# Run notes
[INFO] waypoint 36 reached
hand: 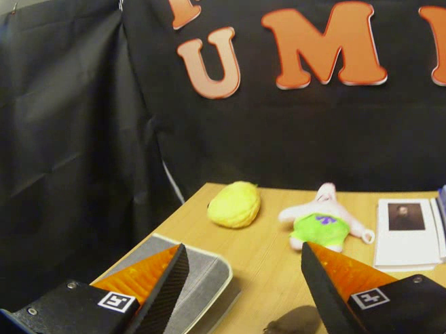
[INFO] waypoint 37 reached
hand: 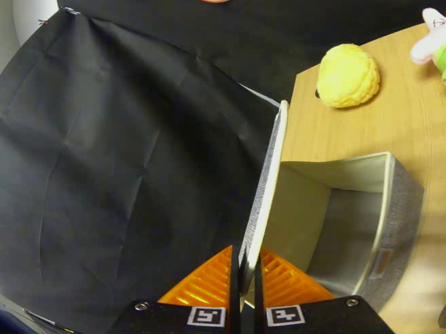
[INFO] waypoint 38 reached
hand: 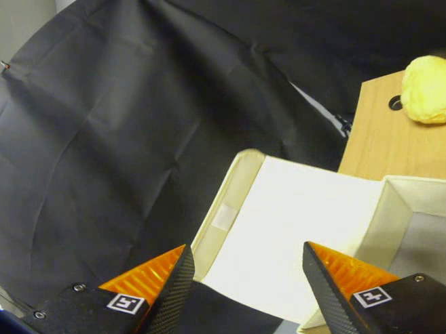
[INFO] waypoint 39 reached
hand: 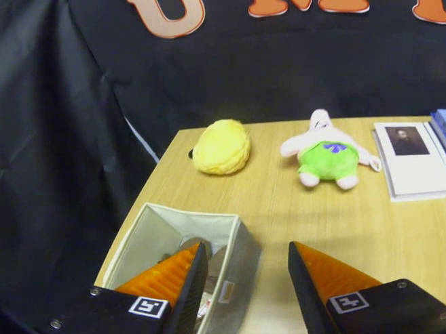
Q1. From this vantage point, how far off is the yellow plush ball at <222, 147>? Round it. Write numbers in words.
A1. Fifty-six centimetres.

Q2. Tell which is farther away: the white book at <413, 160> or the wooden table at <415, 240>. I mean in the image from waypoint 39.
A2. The white book.

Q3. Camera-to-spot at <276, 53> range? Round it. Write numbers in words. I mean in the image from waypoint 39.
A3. Sixty centimetres.

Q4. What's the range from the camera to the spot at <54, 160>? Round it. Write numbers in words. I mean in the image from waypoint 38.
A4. Sixty-six centimetres.

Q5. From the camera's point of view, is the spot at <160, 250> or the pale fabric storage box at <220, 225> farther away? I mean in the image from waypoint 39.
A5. The spot at <160, 250>.

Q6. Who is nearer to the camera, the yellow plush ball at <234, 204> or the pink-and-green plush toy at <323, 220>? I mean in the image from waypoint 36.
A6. The pink-and-green plush toy.

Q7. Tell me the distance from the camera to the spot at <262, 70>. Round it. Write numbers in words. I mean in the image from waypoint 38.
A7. Eighty-three centimetres.

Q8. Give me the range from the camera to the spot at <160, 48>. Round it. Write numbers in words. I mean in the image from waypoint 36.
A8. Eighty-nine centimetres.

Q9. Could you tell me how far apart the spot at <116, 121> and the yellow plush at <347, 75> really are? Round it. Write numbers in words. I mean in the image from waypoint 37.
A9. Eighty-four centimetres.

